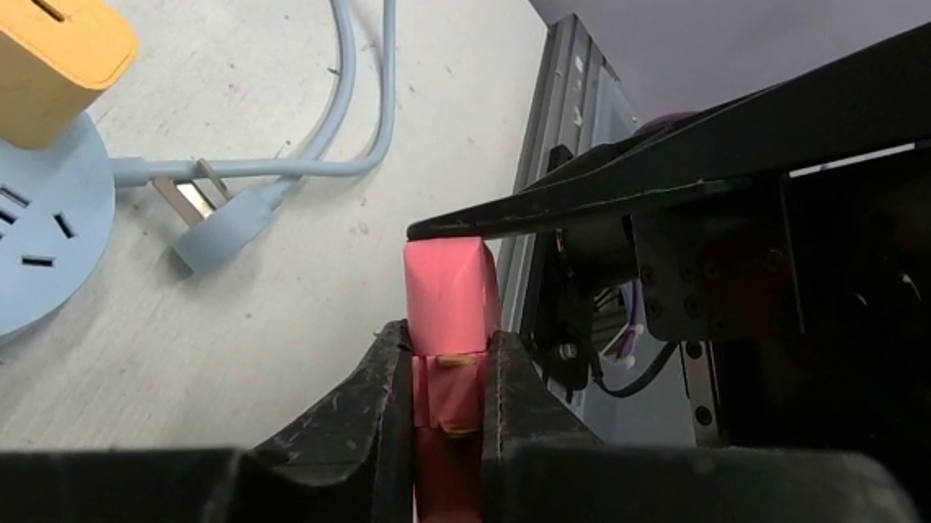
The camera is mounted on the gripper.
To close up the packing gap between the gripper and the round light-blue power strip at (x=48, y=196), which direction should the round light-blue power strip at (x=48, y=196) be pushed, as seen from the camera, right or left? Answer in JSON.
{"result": "right"}
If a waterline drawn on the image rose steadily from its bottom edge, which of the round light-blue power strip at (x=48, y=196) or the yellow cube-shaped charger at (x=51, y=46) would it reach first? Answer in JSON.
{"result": "the round light-blue power strip"}
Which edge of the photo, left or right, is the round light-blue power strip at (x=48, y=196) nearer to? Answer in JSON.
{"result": "left"}
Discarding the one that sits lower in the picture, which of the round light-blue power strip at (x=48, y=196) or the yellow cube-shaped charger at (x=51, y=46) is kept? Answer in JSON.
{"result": "the yellow cube-shaped charger"}
